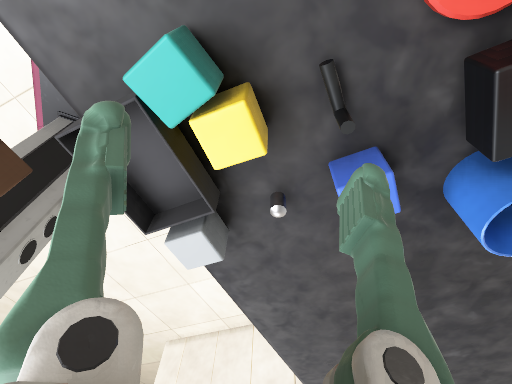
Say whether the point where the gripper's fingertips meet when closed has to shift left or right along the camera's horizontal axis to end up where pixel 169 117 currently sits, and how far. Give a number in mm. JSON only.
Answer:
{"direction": "left", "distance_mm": 63}

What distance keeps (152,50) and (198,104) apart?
4.6 cm

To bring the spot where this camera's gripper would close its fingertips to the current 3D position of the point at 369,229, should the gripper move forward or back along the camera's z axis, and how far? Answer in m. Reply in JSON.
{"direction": "back", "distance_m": 0.027}

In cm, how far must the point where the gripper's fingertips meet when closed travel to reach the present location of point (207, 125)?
10.4

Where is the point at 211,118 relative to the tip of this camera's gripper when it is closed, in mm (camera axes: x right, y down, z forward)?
(-30, -42, 87)

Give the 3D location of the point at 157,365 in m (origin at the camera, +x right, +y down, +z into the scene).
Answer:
(-0.922, 1.623, 2.679)

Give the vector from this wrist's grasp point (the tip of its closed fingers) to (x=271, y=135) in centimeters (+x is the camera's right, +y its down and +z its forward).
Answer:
(2.0, -4.1, 14.8)

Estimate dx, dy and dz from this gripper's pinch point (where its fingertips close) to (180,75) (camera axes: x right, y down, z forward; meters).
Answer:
(-0.049, -0.068, 0.069)

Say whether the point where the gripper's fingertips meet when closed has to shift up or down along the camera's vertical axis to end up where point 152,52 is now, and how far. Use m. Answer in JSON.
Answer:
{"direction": "up", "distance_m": 0.080}

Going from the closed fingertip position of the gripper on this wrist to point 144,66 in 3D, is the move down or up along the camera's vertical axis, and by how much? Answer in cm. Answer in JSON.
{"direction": "up", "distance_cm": 7.3}

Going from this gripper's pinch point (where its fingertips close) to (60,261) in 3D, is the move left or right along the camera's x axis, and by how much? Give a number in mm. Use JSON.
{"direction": "left", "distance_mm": 38}

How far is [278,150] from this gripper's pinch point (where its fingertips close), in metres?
0.162

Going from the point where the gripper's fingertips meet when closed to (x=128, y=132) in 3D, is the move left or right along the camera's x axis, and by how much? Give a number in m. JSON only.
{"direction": "left", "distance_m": 0.046}

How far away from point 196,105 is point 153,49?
46mm

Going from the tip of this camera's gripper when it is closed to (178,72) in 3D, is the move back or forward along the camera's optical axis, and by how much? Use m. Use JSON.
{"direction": "forward", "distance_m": 0.068}

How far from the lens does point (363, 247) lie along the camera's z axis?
0.354 feet

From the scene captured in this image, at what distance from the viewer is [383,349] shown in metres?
0.065

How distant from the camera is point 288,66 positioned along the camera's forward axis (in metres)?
0.244

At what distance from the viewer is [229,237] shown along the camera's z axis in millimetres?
370

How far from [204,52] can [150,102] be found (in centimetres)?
6.2
